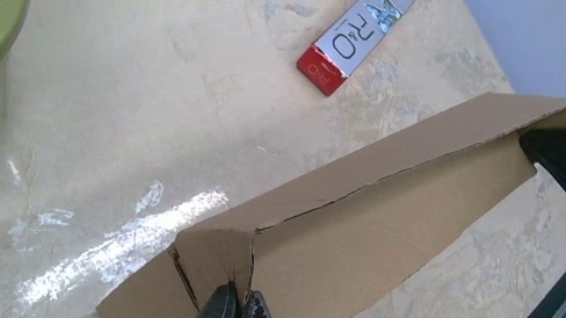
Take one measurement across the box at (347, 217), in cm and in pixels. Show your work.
Actual size ≈ 7.0 cm
Endpoints: (323, 166), (383, 295)
Size in pixels = √((383 − 323)² + (295 − 166)²) = 142 px
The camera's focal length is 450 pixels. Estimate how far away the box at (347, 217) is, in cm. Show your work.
Distance = focal length × actual size / size in pixels = 450 × 7.0 / 142 = 22.2 cm
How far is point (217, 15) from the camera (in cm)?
44.2
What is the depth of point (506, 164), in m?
0.287
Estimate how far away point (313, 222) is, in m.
0.210
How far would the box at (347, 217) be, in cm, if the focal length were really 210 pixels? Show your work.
Distance = focal length × actual size / size in pixels = 210 × 7.0 / 142 = 10.4 cm
